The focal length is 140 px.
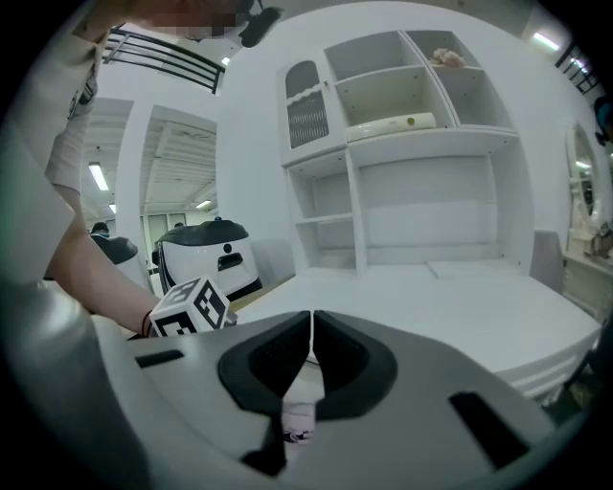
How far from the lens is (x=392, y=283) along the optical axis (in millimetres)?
466

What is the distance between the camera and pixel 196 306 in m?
0.126

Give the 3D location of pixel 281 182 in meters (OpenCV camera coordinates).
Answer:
(-0.186, -0.411, 0.927)

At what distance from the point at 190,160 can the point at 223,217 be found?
2.228 meters

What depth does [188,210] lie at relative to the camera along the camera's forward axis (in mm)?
4819

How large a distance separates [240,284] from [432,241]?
3.392 feet

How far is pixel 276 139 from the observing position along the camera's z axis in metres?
0.885

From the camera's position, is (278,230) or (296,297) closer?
(296,297)

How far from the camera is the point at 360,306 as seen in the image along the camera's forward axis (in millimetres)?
373

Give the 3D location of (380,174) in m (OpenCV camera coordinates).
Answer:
(0.348, -0.332, 0.621)

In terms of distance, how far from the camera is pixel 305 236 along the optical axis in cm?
68.7

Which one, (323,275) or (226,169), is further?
(226,169)

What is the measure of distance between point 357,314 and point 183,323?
36.1cm

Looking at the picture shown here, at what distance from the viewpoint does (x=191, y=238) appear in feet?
1.985

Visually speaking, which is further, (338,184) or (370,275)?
(338,184)

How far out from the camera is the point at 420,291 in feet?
1.239

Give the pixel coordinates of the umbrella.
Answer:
[299,421]

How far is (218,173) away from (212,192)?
374.3 cm
